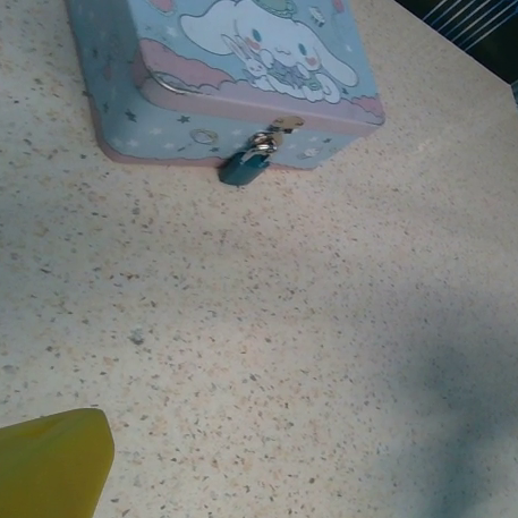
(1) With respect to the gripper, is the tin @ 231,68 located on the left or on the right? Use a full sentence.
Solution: Relative to my fingers, the tin @ 231,68 is on my left.
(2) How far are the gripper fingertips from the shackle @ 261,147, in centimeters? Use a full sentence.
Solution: The separation between the fingertips and the shackle @ 261,147 measures 21.2 centimeters.
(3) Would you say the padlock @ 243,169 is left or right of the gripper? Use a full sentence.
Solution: The padlock @ 243,169 lies to the gripper's left.
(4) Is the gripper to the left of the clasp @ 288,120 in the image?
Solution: no
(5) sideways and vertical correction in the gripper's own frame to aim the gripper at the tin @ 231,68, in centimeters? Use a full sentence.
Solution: In gripper coordinates, pointing the fingers straight at the tin @ 231,68 calls for a shift of 5.0 centimeters to the left and 6.3 centimeters up.
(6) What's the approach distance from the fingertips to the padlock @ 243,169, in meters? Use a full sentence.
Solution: The fingertips would draw even with the padlock @ 243,169 after a forward move of 0.213 meters.
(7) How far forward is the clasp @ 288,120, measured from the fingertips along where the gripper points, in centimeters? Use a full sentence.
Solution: Along the tool axis, the clasp @ 288,120 sits beyond the tool tip by 19.9 centimeters.
